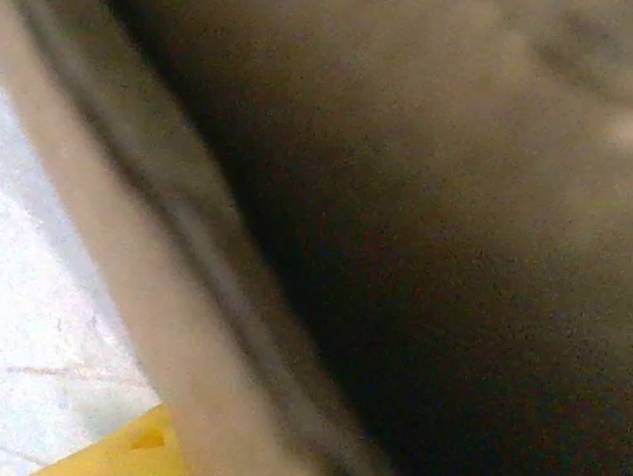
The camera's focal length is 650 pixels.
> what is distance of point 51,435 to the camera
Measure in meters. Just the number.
0.137
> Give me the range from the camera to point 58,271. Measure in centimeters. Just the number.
14.7
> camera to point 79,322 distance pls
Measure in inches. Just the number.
5.7
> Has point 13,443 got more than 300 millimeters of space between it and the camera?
No
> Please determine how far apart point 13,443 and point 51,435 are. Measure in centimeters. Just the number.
0.8
